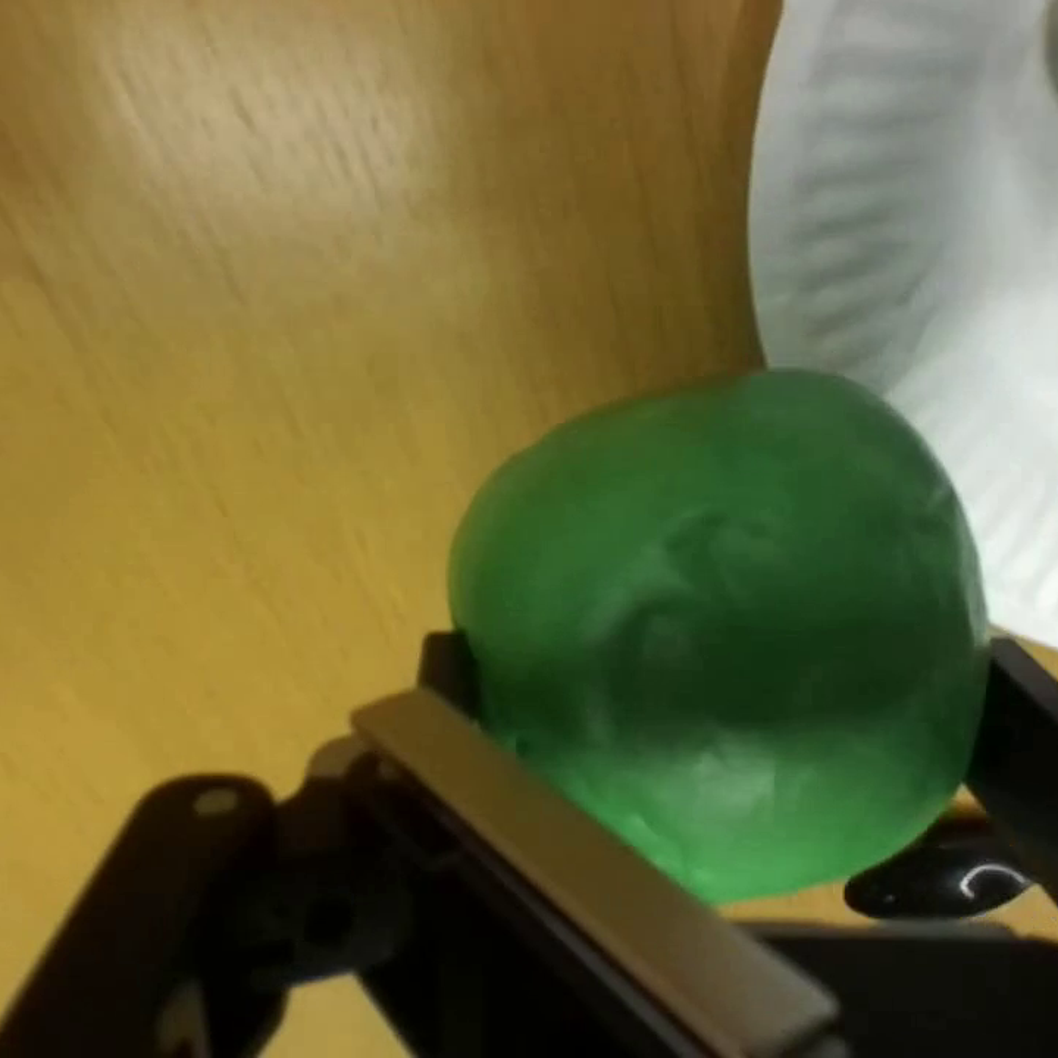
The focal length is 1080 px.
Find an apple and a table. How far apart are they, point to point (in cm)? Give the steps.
Apple: pixel (722, 632), depth ≈ 13.2 cm
Table: pixel (237, 588), depth ≈ 26.5 cm
Offset in the image plane ≈ 9.4 cm
Depth offset = 26.5 - 13.2 = 13.3 cm
Total distance = sqrt(offset in the image plane^2 + depth offset^2) = sqrt(9.4^2 + 13.3^2) = 16.3 cm
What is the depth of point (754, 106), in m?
0.190
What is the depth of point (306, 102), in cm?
19.4
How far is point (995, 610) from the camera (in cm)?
24.0
